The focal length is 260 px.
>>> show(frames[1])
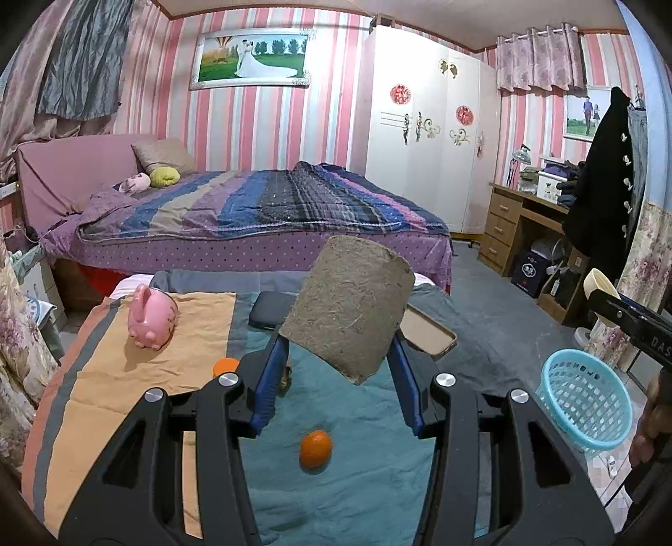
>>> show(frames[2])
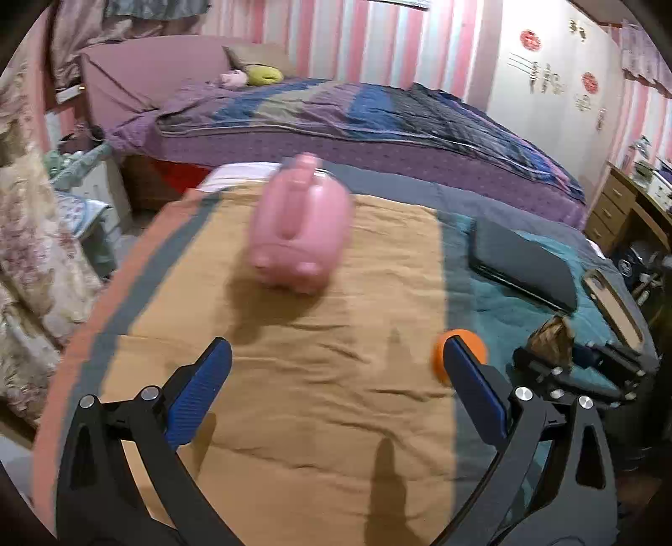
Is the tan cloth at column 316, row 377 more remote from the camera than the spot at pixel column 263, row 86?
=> no
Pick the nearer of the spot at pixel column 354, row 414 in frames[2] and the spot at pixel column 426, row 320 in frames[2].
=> the spot at pixel column 354, row 414 in frames[2]
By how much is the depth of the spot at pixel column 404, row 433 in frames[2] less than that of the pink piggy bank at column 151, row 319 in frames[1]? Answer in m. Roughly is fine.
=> 0.16 m
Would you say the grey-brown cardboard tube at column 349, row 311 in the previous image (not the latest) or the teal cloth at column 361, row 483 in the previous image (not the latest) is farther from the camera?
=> the teal cloth
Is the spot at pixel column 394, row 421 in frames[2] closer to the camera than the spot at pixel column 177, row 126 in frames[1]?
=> yes
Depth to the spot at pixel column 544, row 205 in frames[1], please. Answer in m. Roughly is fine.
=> about 1.41 m
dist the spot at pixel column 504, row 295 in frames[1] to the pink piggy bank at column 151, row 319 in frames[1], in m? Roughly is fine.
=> about 1.96 m
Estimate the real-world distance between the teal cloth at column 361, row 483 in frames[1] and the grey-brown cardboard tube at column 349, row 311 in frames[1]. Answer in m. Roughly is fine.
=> about 0.20 m
